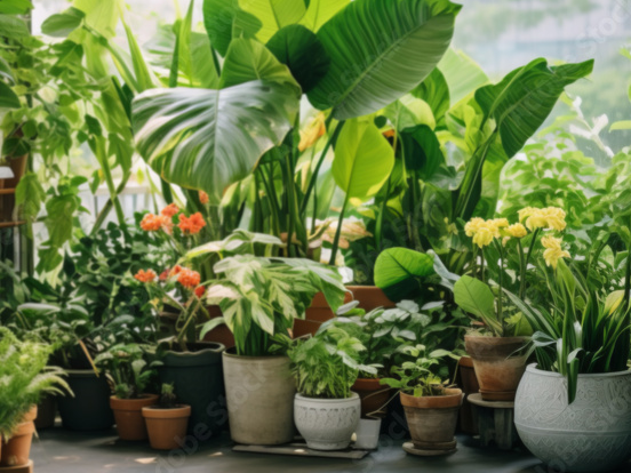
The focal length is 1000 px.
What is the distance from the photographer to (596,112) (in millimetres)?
4103

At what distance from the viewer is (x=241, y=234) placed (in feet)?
11.2

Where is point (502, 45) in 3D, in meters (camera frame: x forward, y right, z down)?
(4.20, 0.78, -0.80)

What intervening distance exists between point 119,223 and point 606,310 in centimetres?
181

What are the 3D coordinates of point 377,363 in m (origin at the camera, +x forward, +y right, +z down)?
(3.44, 0.21, 0.44)

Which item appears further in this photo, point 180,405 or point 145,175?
point 145,175

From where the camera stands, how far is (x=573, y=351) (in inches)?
119

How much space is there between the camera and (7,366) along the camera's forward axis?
2.63 metres

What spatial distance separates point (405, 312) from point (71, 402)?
1239mm

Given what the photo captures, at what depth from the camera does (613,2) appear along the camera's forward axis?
405cm

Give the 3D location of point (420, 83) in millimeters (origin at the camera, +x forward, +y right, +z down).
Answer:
(3744, 390, -571)

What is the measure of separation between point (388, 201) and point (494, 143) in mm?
463

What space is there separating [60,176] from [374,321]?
1.30 meters

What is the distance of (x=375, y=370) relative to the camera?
327 centimetres

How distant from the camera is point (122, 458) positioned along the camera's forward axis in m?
3.23

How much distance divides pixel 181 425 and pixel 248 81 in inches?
46.8

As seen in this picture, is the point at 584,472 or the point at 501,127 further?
the point at 501,127

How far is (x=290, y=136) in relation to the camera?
3647mm

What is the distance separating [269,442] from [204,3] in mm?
1612

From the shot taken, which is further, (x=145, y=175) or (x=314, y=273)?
(x=145, y=175)

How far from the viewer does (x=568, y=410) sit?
302 cm
